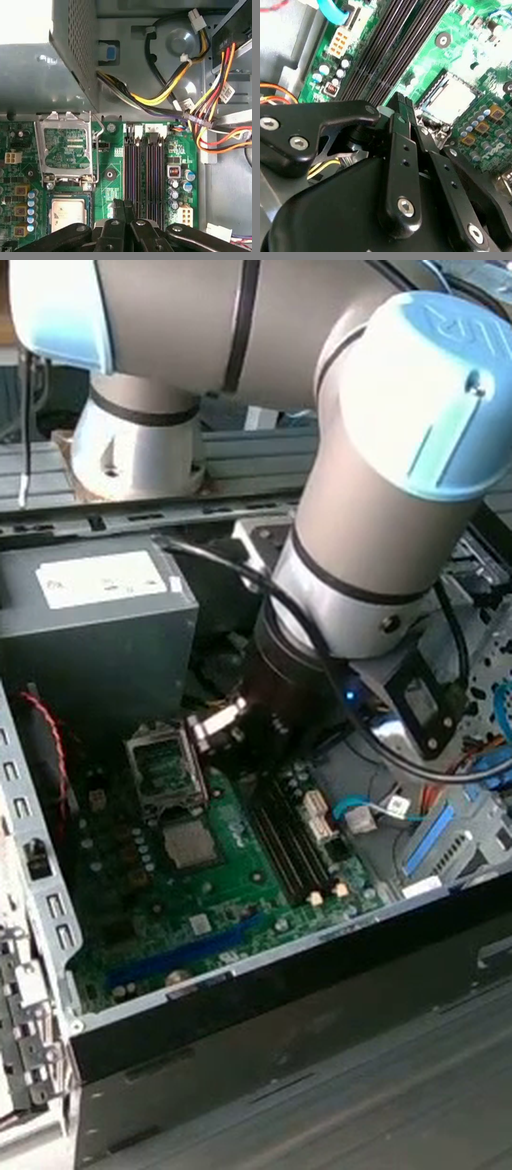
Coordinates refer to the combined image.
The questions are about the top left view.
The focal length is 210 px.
Question: What's the camera depth reading for the cpu at 67,212? [cm] Tell me briefly.
Answer: Roughly 18.2 cm from the viewpoint.

Question: Between the spot at pixel 247,229 and the grey power-supply box at 0,78, what's closest to the camera? Tell me briefly.
Answer: the grey power-supply box at 0,78

Question: Tell me how far it is between the spot at pixel 48,145 and the green motherboard at 110,152. [cm] Tell me briefly.
Answer: approx 5.9 cm

